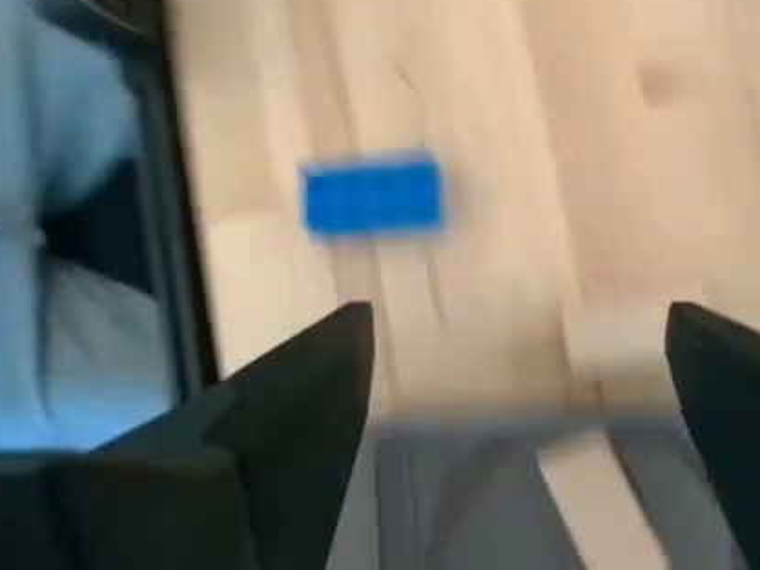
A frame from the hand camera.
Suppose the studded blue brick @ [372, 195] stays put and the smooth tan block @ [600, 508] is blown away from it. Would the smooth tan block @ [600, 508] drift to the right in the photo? Yes
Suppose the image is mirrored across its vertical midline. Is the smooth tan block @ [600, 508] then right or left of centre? Left
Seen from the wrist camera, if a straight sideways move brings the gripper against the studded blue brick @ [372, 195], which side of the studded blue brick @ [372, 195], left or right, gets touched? Right
